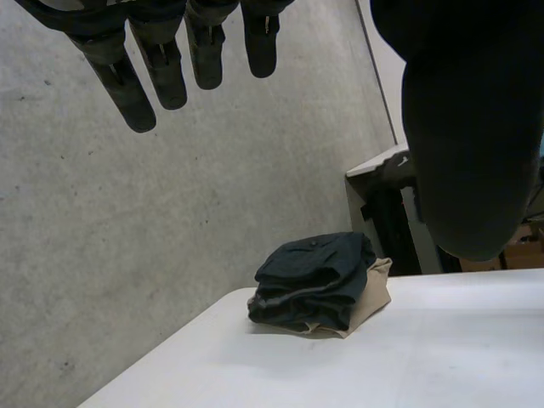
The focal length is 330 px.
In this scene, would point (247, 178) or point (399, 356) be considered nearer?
point (399, 356)

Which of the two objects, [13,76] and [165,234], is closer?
[13,76]

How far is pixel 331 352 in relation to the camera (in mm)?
500

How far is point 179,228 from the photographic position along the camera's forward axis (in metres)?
0.849

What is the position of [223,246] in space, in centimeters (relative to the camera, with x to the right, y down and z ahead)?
(-14.0, 11.2, 95.9)

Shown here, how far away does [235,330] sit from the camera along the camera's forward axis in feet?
2.241

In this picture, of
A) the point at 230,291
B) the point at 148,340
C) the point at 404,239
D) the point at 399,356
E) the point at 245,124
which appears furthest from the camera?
the point at 404,239

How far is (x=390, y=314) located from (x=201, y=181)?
60.5 cm

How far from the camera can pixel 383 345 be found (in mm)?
473

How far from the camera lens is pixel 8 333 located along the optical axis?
0.540 metres

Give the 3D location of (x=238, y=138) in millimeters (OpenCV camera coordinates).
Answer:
(-113, -226, 1095)

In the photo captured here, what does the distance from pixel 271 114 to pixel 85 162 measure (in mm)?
750

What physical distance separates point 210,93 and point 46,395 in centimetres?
83.7

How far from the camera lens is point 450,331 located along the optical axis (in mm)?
458

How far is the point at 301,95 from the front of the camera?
4.893ft

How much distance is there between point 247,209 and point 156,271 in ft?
1.243

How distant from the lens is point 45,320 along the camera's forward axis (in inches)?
22.94

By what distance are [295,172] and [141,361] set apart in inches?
34.42

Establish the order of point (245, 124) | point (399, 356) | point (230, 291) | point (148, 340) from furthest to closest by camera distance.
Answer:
point (245, 124), point (230, 291), point (148, 340), point (399, 356)

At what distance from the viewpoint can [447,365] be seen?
0.399 metres

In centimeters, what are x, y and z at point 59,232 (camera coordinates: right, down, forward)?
(-40.4, 4.8, 62.5)

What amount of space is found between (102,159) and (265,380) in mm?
557

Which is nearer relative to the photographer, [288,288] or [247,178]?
[288,288]
